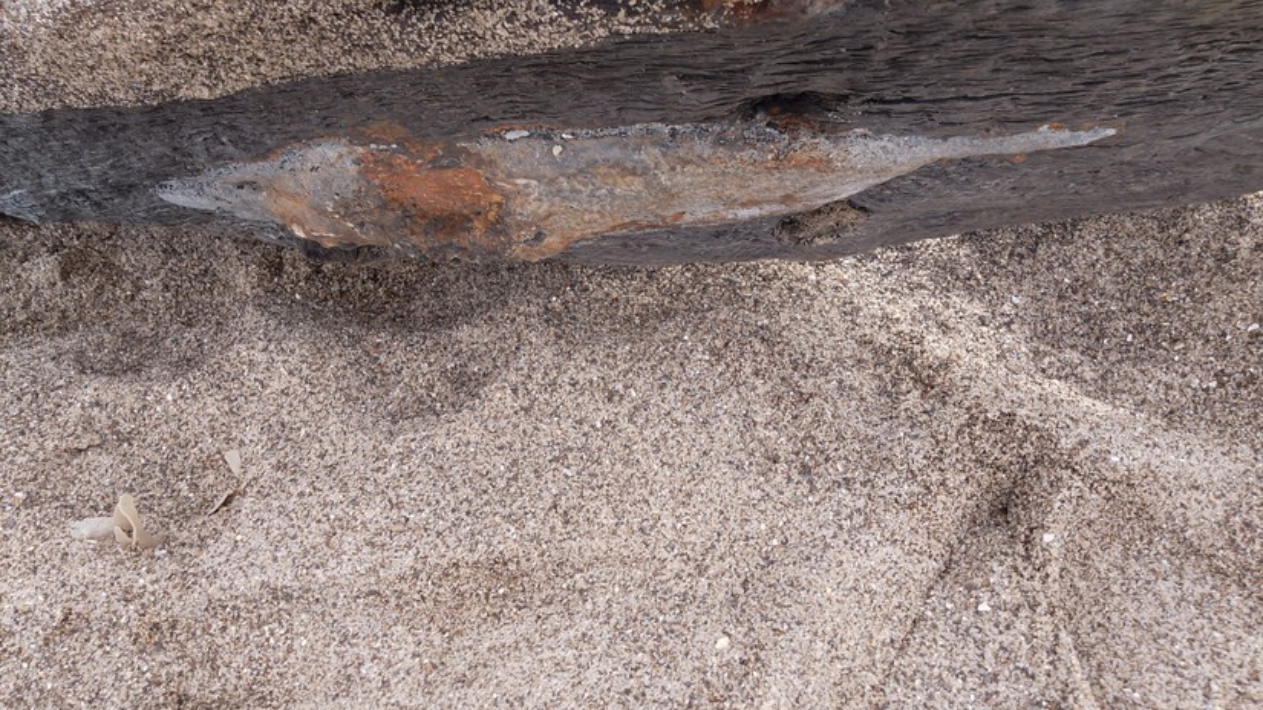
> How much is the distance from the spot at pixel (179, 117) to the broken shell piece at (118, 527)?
Approximately 197 mm
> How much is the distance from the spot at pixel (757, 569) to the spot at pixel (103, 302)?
Approximately 392 mm
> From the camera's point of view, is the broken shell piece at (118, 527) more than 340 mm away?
Yes
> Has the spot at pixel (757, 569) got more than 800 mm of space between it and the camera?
No
